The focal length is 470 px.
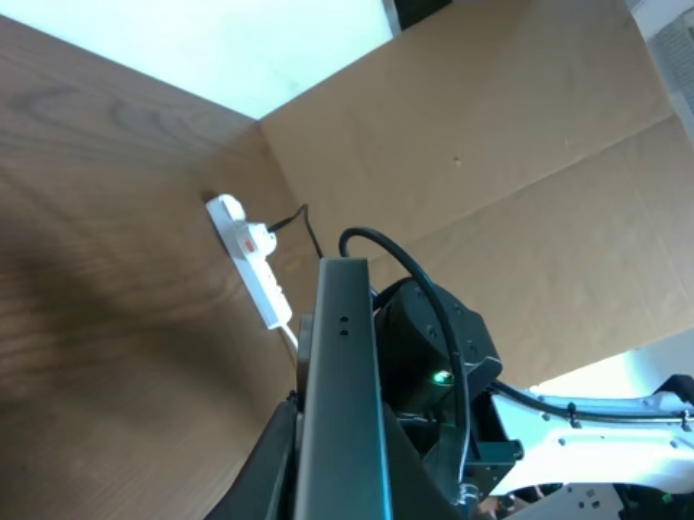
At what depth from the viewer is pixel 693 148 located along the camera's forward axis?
0.88 meters

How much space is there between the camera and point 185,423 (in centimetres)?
45.0

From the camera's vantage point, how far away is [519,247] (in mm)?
984

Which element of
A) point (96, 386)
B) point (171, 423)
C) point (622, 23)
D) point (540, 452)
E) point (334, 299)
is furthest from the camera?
point (622, 23)

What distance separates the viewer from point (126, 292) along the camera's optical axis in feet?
1.50

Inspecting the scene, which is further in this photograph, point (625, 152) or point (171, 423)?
point (625, 152)

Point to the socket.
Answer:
(250,260)

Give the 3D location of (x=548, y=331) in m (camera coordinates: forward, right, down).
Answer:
(0.984, 0.425, 0.151)

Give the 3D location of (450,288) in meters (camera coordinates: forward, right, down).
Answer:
(1.022, 0.225, 0.061)

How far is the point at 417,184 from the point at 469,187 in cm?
11.1

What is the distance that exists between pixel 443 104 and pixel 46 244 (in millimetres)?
818

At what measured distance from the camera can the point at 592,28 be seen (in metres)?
0.89

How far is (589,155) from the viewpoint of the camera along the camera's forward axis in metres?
0.93

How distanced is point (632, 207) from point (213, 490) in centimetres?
89.8

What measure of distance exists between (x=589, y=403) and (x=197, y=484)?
0.34 metres

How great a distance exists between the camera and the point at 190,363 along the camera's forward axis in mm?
495

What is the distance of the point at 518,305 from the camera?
993mm

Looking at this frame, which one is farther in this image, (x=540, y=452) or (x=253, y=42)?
(x=253, y=42)
